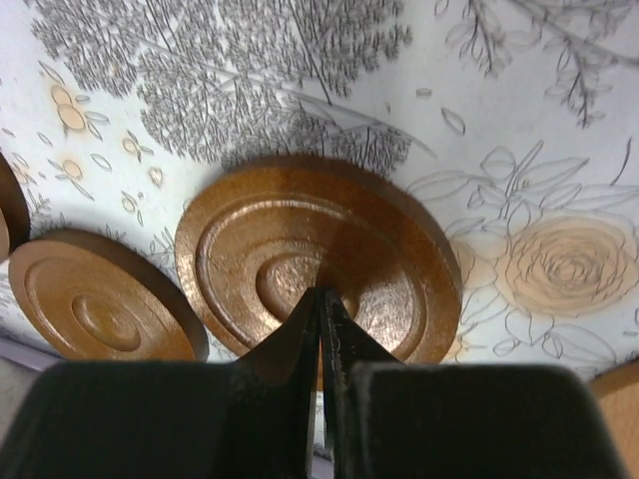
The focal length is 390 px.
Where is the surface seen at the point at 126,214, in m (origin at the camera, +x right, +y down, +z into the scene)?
(-0.083, -0.013, 0.164)

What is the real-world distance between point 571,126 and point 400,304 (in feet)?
0.239

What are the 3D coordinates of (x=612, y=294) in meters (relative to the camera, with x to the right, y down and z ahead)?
(0.090, 0.016, 0.121)

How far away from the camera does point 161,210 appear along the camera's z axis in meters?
0.157

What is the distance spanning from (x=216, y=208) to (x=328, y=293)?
4.8 cm

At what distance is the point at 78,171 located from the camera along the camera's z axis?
0.517 ft

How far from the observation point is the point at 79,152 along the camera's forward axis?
0.152 m

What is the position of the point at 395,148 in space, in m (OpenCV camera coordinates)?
(0.021, -0.028, 0.114)

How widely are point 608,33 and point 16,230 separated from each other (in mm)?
228

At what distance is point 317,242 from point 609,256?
0.089 m

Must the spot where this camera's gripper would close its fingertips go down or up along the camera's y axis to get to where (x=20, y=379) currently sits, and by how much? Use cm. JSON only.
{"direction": "down", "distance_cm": 6.8}

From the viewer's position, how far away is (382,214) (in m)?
0.118

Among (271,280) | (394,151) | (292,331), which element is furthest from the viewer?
(271,280)

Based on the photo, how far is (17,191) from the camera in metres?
0.173

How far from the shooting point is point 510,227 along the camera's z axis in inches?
4.64

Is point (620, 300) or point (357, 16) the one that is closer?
point (357, 16)

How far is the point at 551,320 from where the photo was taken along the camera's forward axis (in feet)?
0.435

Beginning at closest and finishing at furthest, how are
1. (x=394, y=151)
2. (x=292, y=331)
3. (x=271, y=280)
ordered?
(x=292, y=331), (x=394, y=151), (x=271, y=280)

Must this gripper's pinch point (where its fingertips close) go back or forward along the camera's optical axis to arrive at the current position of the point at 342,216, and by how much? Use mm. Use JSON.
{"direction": "back", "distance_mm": 26}

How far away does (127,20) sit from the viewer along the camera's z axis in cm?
11.6

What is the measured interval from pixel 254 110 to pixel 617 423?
0.553 feet

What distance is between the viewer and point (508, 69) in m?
0.095

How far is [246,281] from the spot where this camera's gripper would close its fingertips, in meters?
0.029

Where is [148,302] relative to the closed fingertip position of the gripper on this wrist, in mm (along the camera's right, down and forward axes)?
(-79, 8, 28)

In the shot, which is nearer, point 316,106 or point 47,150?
point 316,106

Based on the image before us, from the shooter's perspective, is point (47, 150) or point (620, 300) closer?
point (620, 300)

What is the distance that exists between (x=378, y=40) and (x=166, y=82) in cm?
6.9
